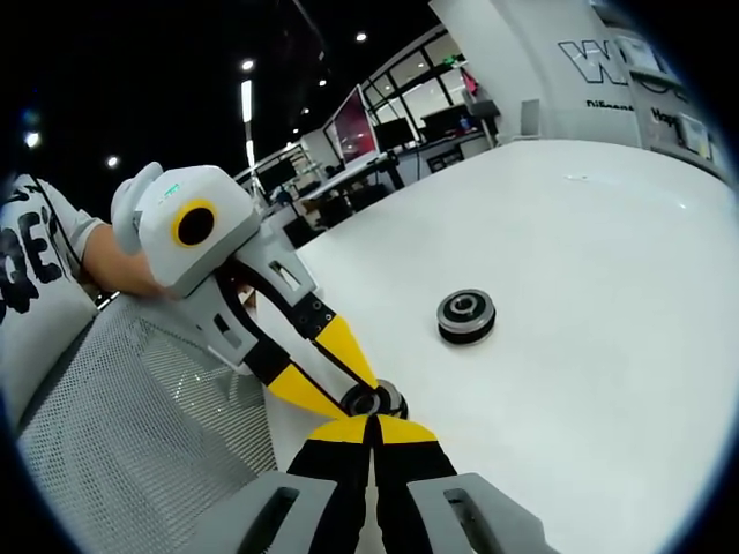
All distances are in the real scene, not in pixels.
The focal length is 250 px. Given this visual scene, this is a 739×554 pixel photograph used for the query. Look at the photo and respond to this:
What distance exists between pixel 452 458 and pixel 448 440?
0.012 meters

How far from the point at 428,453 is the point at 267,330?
29.3cm

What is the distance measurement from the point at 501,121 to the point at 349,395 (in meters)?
2.589

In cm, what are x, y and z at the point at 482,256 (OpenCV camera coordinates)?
(11.7, -4.0, 23.8)

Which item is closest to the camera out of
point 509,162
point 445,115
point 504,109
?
point 509,162

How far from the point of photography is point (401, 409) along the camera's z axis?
4.96 inches

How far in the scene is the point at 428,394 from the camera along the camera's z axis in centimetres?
14.3

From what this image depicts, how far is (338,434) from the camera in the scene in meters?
0.080

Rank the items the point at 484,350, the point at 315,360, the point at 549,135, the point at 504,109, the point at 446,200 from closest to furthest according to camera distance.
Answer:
1. the point at 484,350
2. the point at 315,360
3. the point at 446,200
4. the point at 549,135
5. the point at 504,109

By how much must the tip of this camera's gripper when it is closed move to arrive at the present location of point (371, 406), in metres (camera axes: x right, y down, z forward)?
(-0.004, 0.003, 0.004)

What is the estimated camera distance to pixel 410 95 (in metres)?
2.903

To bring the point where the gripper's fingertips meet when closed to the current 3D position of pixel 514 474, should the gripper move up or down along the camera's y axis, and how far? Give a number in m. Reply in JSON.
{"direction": "down", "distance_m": 0.026}

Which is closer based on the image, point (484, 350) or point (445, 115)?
point (484, 350)

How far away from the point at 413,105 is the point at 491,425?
430.7 centimetres

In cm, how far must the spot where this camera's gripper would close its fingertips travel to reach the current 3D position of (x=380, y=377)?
4.5

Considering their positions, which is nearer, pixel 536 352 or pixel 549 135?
pixel 536 352

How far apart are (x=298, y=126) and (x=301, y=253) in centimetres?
464.7

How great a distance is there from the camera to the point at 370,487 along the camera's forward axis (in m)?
0.105

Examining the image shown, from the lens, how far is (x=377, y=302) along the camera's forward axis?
25.1 centimetres

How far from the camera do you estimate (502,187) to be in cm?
38.2

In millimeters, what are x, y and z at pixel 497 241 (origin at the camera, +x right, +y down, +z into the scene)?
(142, -60, 247)

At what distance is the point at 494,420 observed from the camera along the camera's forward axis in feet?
0.356

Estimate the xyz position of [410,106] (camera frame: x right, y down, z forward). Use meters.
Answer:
(0.632, -3.062, 3.083)

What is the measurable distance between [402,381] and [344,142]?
2.930 ft

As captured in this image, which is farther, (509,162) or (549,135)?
(549,135)

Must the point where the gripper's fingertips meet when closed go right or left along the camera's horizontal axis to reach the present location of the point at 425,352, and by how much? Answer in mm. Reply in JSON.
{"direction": "right", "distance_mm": 35}

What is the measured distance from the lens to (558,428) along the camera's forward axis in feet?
0.276
